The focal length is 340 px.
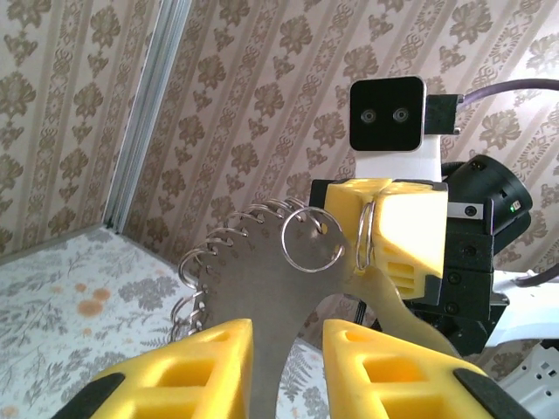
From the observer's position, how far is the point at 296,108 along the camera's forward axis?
2.298ft

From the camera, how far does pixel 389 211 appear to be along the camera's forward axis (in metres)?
0.12

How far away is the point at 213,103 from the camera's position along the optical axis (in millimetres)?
744

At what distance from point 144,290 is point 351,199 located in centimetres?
65.7

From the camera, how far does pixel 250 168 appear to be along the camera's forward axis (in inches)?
29.85

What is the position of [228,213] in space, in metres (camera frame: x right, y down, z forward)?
(-0.127, 0.008, 0.799)

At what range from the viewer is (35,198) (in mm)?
637

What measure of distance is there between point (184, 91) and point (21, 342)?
55.3 cm

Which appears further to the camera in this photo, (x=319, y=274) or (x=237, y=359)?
(x=319, y=274)

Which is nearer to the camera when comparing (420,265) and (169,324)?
(420,265)

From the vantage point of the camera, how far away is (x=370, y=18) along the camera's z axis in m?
0.62

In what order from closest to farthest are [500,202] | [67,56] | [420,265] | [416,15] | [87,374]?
[420,265]
[500,202]
[87,374]
[67,56]
[416,15]

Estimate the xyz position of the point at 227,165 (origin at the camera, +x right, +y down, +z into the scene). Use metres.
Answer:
(-0.124, -0.101, 0.771)

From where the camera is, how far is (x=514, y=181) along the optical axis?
0.23 m

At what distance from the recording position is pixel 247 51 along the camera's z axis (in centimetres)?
69.8

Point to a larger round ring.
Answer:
(312, 240)

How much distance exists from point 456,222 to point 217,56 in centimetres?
66.6
